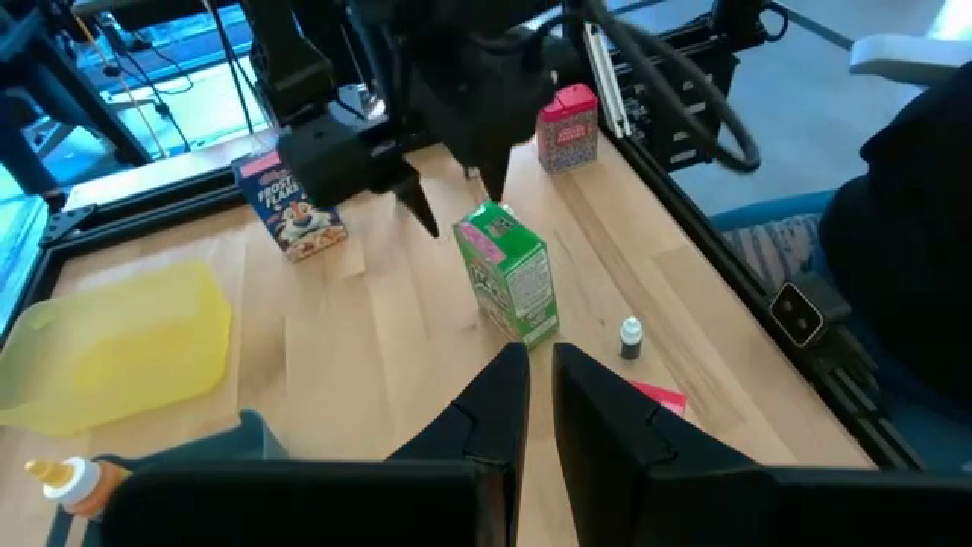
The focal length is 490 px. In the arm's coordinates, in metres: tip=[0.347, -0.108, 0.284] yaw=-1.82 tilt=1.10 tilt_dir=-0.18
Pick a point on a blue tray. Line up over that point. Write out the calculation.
Blue tray: pixel (248, 441)
Going straight down, the gripper lands: below the image
Offset right in the image: about -0.250 m
Offset up in the image: about 0.116 m
Image right, in the arm's axes = (cos(yaw), sin(yaw)) = (cos(-1.82), sin(-1.82)) = (-0.247, -0.969)
Image up, in the arm's axes = (-sin(yaw), cos(yaw)) = (0.969, -0.247)
Move = offset right * image right + offset up * image up = -0.250 * (-0.247, -0.969) + 0.116 * (0.969, -0.247) = (0.174, 0.214) m
Goal = tip + move = (0.347, -0.108) + (0.174, 0.214) = (0.521, 0.106) m
Distance to move = sqrt(0.174^2 + 0.214^2) = 0.276 m
Lined up already (within 0.02 m)? 0.276 >= 0.02, so no
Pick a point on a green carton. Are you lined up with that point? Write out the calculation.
Green carton: pixel (504, 251)
Going straight down, the gripper lands: below the image
Offset right in the image: about -0.021 m
Offset up in the image: about 0.200 m
Image right, in the arm's axes = (cos(yaw), sin(yaw)) = (cos(-1.82), sin(-1.82)) = (-0.247, -0.969)
Image up, in the arm's axes = (-sin(yaw), cos(yaw)) = (0.969, -0.247)
Move = offset right * image right + offset up * image up = -0.021 * (-0.247, -0.969) + 0.200 * (0.969, -0.247) = (0.199, -0.029) m
Goal = tip + move = (0.347, -0.108) + (0.199, -0.029) = (0.546, -0.137) m
Distance to move = sqrt(0.199^2 + (-0.029)^2) = 0.201 m
Lined up (within 0.02 m)? 0.201 >= 0.02, so no
